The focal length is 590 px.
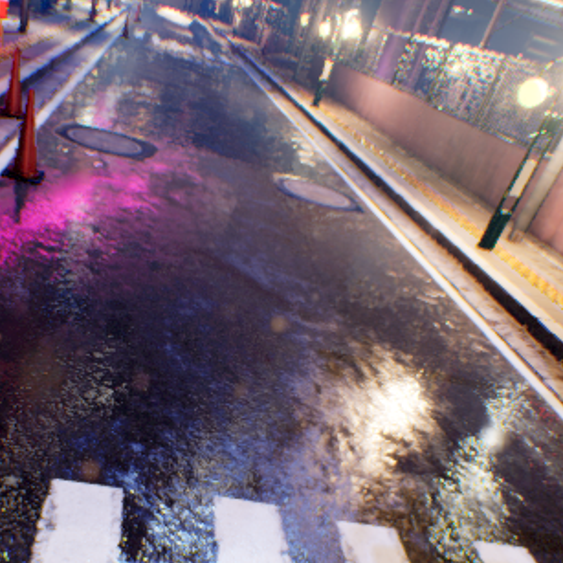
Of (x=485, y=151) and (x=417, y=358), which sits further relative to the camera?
(x=485, y=151)

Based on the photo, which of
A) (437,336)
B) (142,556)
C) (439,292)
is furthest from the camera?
(439,292)

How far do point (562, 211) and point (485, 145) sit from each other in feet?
9.47

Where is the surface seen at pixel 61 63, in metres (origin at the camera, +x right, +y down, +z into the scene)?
(-5.00, -4.77, 13.62)

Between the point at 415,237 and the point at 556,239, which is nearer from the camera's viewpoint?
the point at 415,237

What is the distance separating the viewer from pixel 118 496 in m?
2.59

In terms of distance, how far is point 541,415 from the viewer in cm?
490

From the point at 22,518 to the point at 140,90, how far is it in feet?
41.1

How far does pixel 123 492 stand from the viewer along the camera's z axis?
262 centimetres

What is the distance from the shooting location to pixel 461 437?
4163mm

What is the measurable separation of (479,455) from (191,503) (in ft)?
7.19

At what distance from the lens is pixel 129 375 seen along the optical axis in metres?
3.53

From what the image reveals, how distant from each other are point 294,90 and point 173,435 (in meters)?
19.4

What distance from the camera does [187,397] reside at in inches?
139

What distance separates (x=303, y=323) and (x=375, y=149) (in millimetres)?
9794

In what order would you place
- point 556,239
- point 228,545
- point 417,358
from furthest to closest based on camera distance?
point 556,239, point 417,358, point 228,545

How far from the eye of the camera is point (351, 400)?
13.6 ft

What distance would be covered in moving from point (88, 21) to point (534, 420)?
22.7m

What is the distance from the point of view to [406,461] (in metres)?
3.67

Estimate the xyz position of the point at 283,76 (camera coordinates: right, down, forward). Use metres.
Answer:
(-0.17, -7.91, 25.56)

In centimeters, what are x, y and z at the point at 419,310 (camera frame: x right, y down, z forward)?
(135, 35, 623)

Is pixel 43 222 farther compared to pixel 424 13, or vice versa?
pixel 424 13

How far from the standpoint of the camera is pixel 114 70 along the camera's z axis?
1517 centimetres
